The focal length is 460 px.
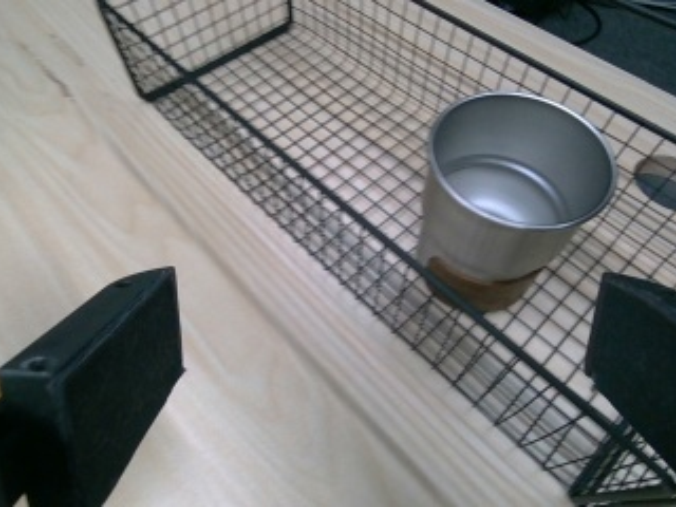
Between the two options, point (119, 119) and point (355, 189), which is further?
point (119, 119)

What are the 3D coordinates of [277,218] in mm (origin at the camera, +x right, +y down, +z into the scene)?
(-37, -21, 280)

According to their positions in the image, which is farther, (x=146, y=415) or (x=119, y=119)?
(x=119, y=119)

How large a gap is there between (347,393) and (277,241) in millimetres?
98

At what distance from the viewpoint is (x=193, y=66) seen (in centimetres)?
36.2

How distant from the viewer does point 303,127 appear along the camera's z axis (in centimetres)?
32.3

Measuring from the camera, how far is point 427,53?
1.206 feet

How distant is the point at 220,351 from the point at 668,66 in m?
1.704

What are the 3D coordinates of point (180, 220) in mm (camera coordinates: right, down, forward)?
(-97, -20, 281)

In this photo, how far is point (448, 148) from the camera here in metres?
0.222

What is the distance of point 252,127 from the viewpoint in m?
0.210

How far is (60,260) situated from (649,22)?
1902mm

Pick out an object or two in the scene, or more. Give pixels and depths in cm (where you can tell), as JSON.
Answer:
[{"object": "black wire basket", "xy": [239, 117]}, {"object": "silver metal cup", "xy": [512, 199], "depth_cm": 22.8}]

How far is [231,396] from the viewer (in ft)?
0.735

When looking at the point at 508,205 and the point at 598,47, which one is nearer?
the point at 508,205

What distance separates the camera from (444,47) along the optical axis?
374 mm

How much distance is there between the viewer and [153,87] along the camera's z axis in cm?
34.7

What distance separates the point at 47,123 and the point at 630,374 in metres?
0.377
